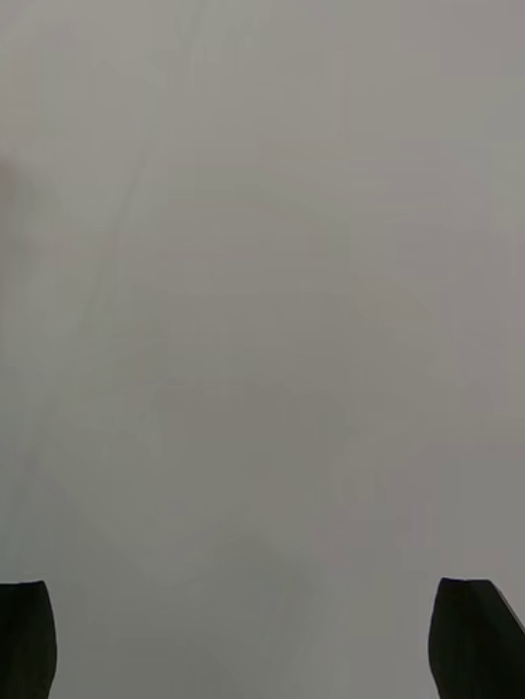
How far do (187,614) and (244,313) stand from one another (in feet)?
0.338

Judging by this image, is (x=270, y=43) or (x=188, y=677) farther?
(x=270, y=43)

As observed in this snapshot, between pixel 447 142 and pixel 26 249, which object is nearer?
pixel 447 142

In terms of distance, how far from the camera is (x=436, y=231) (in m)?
0.181

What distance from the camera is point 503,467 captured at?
0.163 metres

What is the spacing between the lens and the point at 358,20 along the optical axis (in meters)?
0.204

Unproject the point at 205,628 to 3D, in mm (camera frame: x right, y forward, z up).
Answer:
(-19, 183, -91)

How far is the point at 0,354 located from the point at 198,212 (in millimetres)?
107

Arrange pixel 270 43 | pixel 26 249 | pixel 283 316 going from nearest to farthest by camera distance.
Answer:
pixel 283 316 → pixel 270 43 → pixel 26 249

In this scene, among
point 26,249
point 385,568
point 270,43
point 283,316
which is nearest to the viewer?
point 385,568

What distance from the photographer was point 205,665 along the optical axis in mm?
181

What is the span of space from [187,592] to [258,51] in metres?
0.204

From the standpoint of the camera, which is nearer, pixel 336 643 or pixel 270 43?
pixel 336 643

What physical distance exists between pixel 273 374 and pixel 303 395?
13mm

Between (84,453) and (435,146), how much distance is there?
0.168 metres

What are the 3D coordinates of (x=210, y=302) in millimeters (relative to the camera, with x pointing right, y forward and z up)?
(-19, 204, 18)

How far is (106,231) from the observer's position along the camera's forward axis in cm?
22.7

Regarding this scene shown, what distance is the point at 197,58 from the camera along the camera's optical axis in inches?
8.94

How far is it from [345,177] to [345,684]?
0.160 meters

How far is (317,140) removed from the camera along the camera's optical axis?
0.201m

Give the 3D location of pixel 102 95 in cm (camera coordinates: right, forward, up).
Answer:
(-7.2, 24.2, 11.5)

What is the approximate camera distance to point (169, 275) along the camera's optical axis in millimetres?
212

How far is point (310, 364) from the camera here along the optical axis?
0.614 ft
